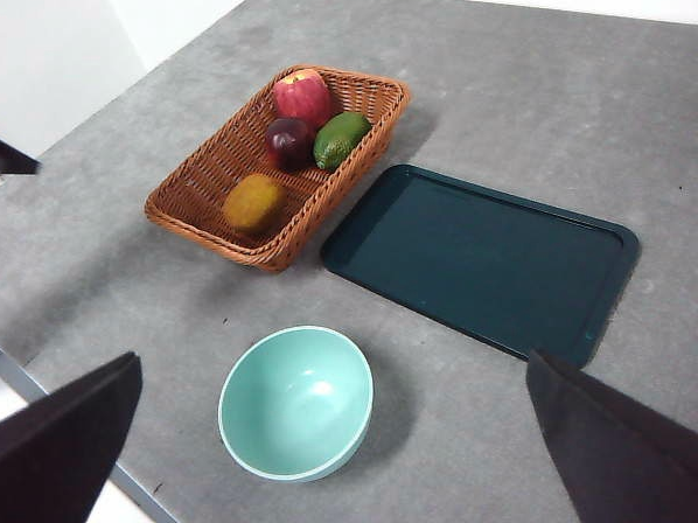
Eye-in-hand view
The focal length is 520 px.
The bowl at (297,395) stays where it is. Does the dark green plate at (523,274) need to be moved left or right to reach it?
left

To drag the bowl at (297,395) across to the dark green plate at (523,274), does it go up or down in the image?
up

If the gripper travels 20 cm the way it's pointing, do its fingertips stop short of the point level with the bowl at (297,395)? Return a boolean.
true

